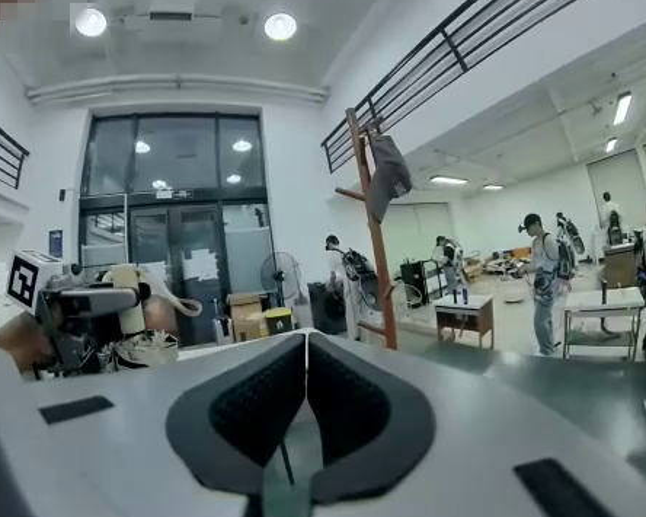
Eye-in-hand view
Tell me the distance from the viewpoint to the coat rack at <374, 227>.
58 cm
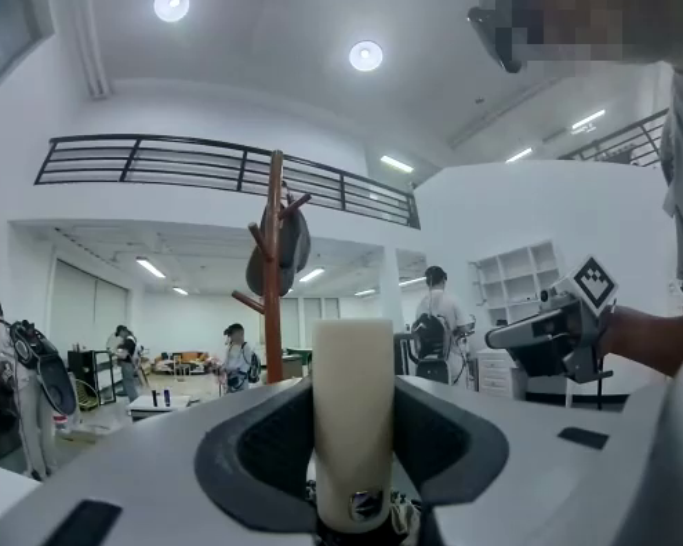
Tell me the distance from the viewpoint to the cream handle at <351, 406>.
9 cm
